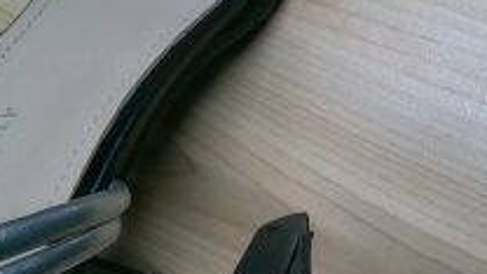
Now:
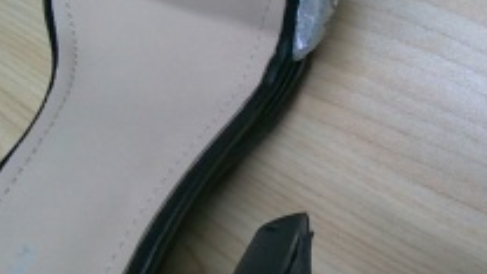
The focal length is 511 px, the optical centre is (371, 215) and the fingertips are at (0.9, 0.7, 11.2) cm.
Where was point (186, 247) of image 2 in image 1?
[175, 144]
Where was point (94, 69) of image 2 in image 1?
out of view
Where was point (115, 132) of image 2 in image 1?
[102, 16]
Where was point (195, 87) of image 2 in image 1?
out of view
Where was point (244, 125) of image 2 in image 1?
[230, 10]
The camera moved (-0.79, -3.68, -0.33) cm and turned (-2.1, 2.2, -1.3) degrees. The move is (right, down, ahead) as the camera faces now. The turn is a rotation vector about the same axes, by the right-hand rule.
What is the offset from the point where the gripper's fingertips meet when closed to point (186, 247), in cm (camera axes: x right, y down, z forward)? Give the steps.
Match in image 1: (175, 144)
Lens distortion: small
Corrected for the turn = (175, 144) rotated by (2.1, -2.2, 1.3) degrees = (153, 119)
Parallax in y = 119 - 247 = -128 px
Pixels from centre = 119 - 215 = -96 px
Depth = (focal length * move down - pixels from centre * move ahead) / parallax = (511 * (-3.68) - (-96) * (-0.33)) / (-128) = (-1880.48 - 31.68) / (-128) = -1912.16 / (-128) = 14.9 cm
Right of the camera = (x - centre x) * depth / focal length = (186 - 371) * 14.9 / 511 = -5.4 cm
Down from the camera = (y - centre y) * depth / focal length = (247 - 215) * 14.9 / 511 = 0.9 cm
From the fingertips = (right, down, depth) - fingertips = (-5.4, 0.9, 14.9) - (0.9, 0.7, 11.2) = (-6.3, 0.2, 3.7) cm
Between the fingers? no
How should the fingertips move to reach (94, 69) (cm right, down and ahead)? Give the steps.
Match in image 1: out of view, so can't triangulate
Depth ~ 14.2 cm
Right of the camera = (x - centre x) * depth / focal length = (94 - 371) * 14.2 / 511 = -7.7 cm
Down from the camera = (y - centre y) * depth / focal length = (69 - 215) * 14.2 / 511 = -4.1 cm
From the fingertips = (right, down, depth) - fingertips = (-7.7, -4.1, 14.2) - (0.9, 0.7, 11.2) = (-8.6, -4.8, 3.0) cm
Between the fingers? no
